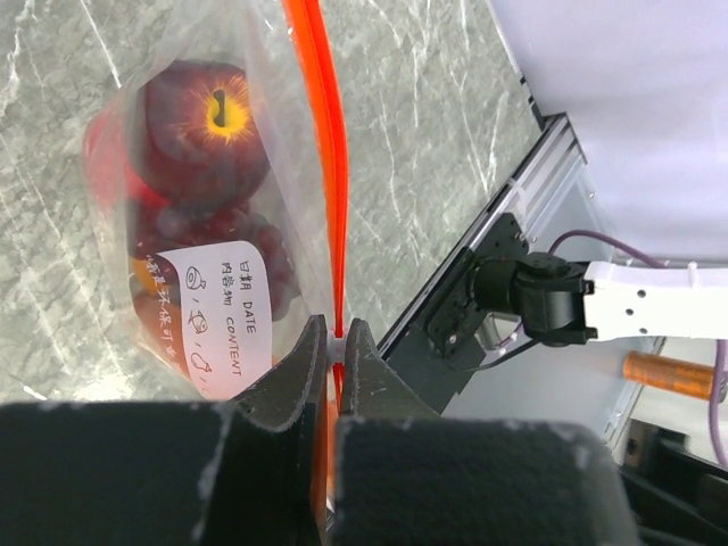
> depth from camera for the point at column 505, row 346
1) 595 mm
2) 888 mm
1) 595 mm
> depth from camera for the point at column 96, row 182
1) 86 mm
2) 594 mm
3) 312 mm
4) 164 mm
3) 312 mm
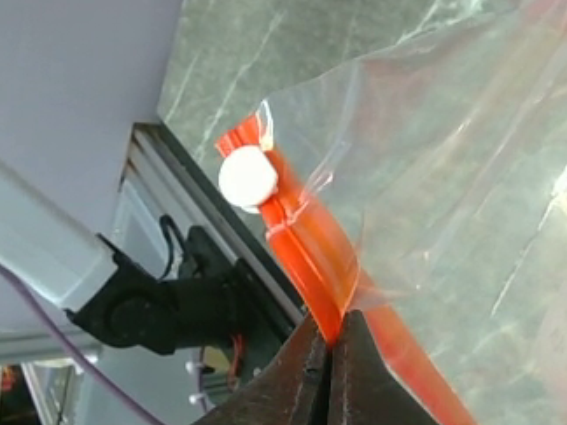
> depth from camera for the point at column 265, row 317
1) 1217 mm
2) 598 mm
2) 598 mm
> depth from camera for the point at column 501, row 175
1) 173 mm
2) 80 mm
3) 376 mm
3) 376 mm
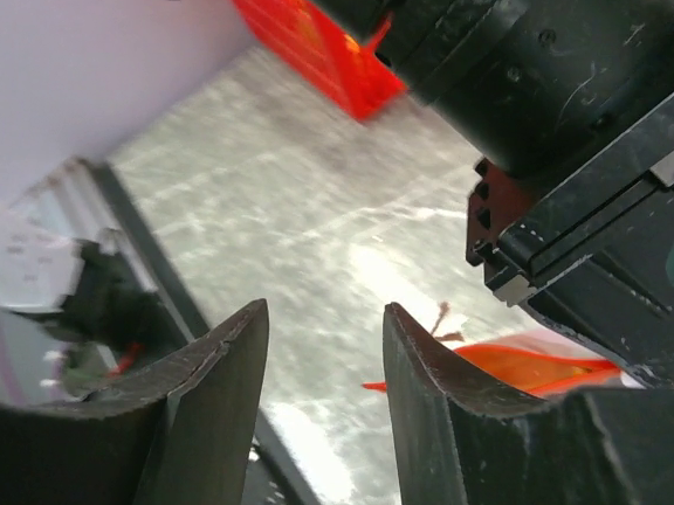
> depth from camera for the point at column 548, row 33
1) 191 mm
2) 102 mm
2) 102 mm
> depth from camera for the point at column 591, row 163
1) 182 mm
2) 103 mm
2) 103 mm
